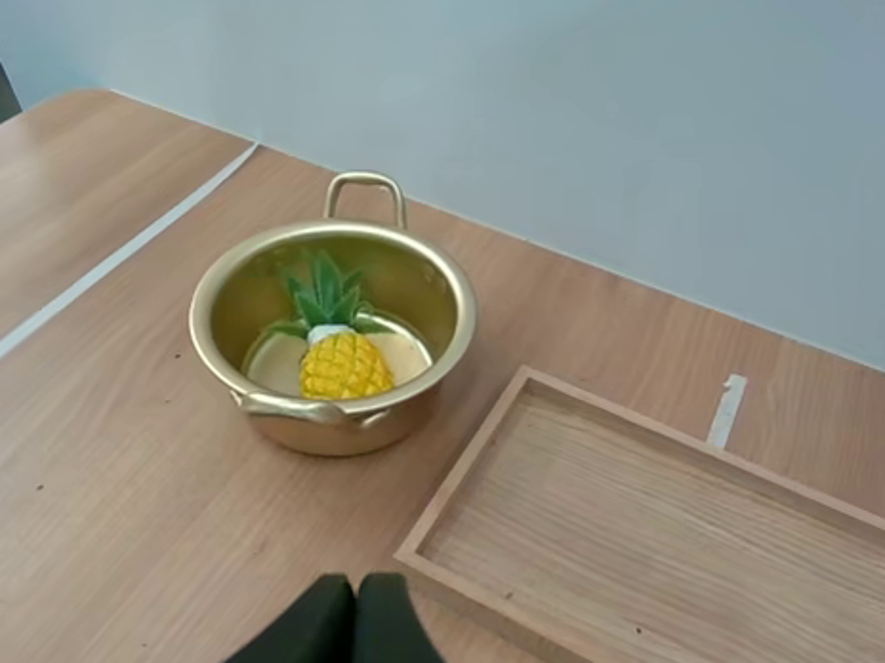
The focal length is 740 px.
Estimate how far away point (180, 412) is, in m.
0.47
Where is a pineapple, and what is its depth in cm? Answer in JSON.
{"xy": [344, 366], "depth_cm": 42.6}
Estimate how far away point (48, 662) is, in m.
0.36
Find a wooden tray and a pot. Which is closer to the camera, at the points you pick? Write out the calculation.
Wooden tray: at (754, 610), depth ≈ 39.0 cm
Pot: at (424, 300), depth ≈ 48.3 cm
Compare the depths: 39.0 < 48.3
Closer: wooden tray
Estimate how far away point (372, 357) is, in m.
0.43
